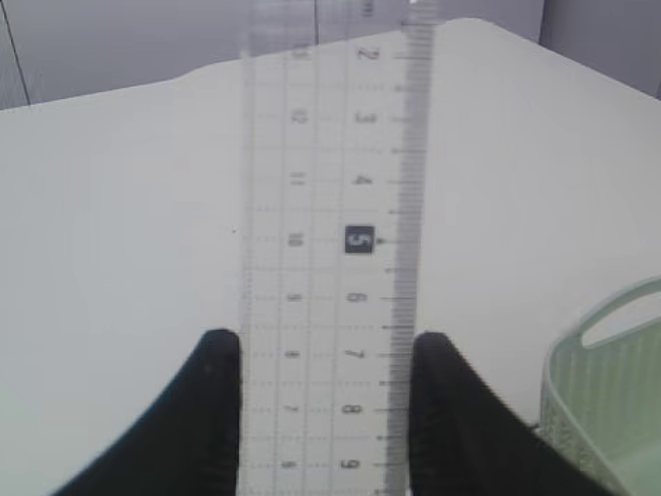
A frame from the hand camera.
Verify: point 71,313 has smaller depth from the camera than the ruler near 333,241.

no

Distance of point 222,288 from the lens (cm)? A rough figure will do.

48 centimetres

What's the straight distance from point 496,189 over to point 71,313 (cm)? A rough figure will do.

35 centimetres

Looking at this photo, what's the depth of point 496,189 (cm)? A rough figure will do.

58 centimetres

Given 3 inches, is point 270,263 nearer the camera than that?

no

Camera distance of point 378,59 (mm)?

103 millimetres

